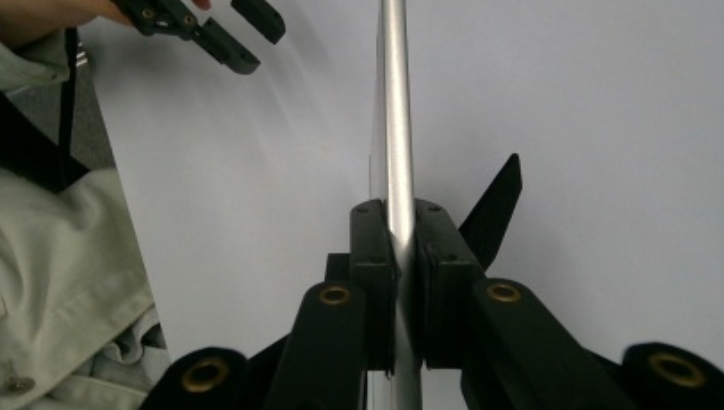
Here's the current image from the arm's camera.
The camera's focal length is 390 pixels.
Q: How much distance separates the camera from the spot at (93, 234), in centimeters? Roughly is fine. Use a full sentence.
A: Measured from the camera, the spot at (93, 234) is 32 cm away.
Q: Okay, the spot at (428, 330) versus the spot at (666, 134): which one's closer to the camera? Use a full sentence.
A: When the spot at (428, 330) and the spot at (666, 134) are compared by distance to the camera, the closer is the spot at (428, 330).
Q: Guess how far the spot at (141, 68) is from the lens. [centimeters] Roughly is fine. Use a full sentence.
A: Measured from the camera, the spot at (141, 68) is 35 cm away.
Q: So how far away from us is the spot at (601, 302) in this picture, in centimeters? Roughly is fine. Use a full sentence.
A: The camera is separated from the spot at (601, 302) by 26 cm.
